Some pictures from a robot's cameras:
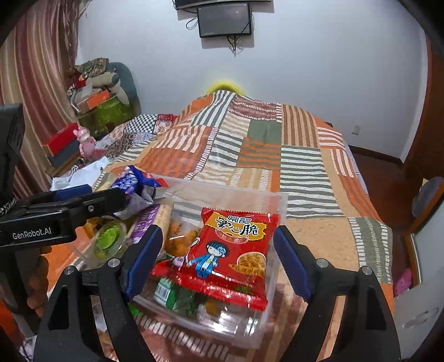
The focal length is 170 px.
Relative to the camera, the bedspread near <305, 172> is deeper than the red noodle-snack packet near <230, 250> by 24 cm.
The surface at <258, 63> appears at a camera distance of 107 cm.
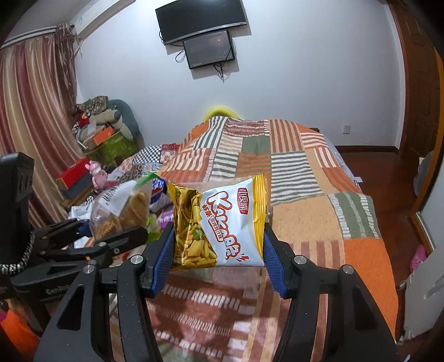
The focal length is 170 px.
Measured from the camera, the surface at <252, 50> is 107 cm away.
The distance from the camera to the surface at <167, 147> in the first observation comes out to 47 cm.
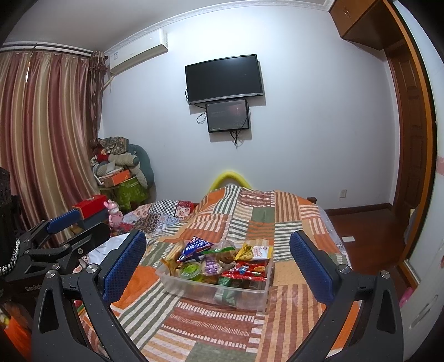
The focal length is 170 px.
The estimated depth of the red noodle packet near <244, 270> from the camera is 31 cm.
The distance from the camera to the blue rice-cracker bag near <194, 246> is 40 cm.
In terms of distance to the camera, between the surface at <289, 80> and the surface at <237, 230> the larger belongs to the surface at <289, 80>.
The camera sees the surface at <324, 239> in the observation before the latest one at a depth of 21 cm.
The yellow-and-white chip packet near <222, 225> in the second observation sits 10 cm from the camera.
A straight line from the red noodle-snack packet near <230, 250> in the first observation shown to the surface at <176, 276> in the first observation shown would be 5 cm long.
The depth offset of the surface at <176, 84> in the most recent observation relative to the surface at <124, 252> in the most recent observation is 147 cm.
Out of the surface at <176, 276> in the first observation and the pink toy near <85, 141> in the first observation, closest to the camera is the surface at <176, 276> in the first observation.
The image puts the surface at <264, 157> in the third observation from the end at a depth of 45 cm.
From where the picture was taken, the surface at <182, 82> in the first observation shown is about 130 cm away.
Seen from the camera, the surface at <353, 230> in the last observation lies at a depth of 125 cm.
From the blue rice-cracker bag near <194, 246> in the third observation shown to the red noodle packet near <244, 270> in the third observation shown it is 14 cm.
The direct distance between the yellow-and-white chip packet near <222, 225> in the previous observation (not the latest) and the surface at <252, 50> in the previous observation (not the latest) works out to 150 cm.
